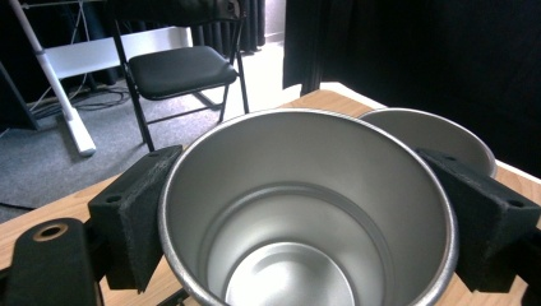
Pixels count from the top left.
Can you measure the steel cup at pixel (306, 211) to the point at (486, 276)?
6.0 centimetres
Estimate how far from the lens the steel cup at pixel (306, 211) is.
11.3 centimetres
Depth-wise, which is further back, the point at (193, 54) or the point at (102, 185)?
The point at (193, 54)
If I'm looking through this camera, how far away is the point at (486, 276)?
6.8 centimetres
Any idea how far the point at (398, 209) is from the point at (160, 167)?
7.5 centimetres
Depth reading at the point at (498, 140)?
98.5 centimetres
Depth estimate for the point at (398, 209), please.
8.9 centimetres
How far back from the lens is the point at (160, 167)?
8.0 centimetres
